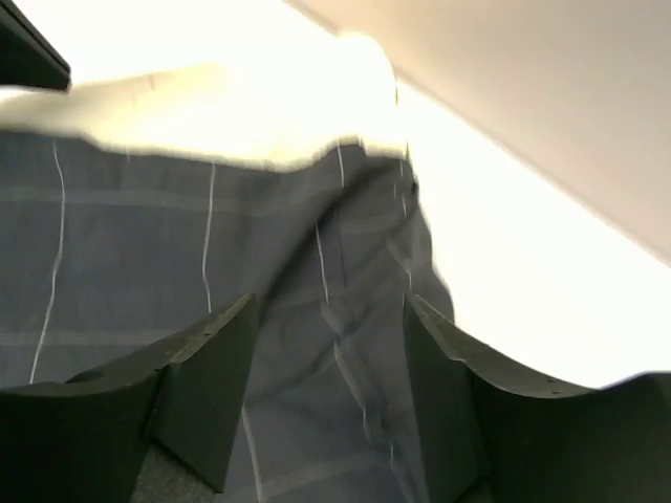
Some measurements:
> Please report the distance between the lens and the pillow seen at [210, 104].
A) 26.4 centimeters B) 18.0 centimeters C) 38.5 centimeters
C)
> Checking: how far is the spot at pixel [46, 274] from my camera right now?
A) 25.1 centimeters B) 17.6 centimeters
A)
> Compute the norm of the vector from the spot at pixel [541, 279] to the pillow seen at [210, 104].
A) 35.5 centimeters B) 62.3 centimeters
A)
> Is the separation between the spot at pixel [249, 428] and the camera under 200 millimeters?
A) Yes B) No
B)
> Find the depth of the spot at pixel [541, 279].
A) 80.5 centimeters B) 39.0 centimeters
B)
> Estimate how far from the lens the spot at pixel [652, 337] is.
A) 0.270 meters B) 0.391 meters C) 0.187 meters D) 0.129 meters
B)
